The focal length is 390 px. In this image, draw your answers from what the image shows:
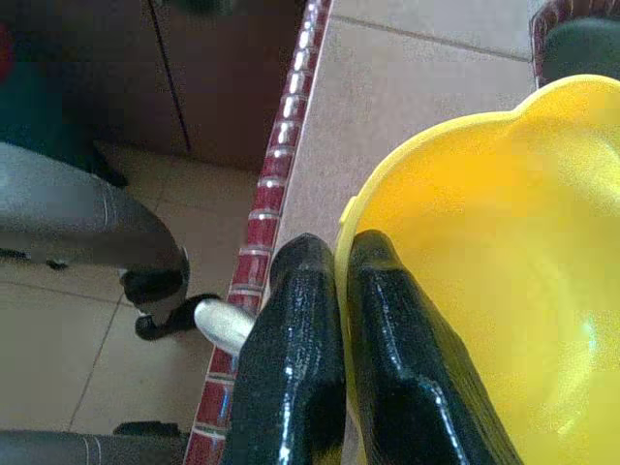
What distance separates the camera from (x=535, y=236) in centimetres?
14.7

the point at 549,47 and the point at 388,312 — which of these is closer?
the point at 388,312

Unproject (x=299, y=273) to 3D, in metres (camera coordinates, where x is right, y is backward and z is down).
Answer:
(-0.002, -0.073, 0.008)

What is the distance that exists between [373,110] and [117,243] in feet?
1.039

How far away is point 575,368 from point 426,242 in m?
0.073

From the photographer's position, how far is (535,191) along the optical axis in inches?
5.51

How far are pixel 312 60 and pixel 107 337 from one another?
846 mm

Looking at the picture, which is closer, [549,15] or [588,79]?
[588,79]

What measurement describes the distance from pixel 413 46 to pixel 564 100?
0.161 metres

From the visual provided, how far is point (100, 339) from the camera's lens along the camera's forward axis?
2.845ft

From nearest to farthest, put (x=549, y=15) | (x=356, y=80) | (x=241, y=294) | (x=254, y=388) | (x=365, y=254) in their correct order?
(x=254, y=388) → (x=365, y=254) → (x=241, y=294) → (x=356, y=80) → (x=549, y=15)

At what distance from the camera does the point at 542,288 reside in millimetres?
148

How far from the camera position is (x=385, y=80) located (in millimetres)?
240

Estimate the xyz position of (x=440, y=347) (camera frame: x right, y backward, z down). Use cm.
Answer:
(2.1, -6.1, 1.9)

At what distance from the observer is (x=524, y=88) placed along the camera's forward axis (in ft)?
0.814

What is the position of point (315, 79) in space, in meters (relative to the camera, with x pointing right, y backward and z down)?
(0.004, -0.236, -0.089)

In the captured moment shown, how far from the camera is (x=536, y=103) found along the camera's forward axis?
112 millimetres

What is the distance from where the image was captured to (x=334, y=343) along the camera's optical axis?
6.1 cm

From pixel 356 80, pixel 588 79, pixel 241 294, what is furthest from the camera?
pixel 356 80

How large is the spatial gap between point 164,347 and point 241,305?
2.567 ft

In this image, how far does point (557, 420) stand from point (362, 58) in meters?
0.212

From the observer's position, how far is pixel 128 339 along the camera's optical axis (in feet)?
2.861

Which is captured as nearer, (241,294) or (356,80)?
(241,294)
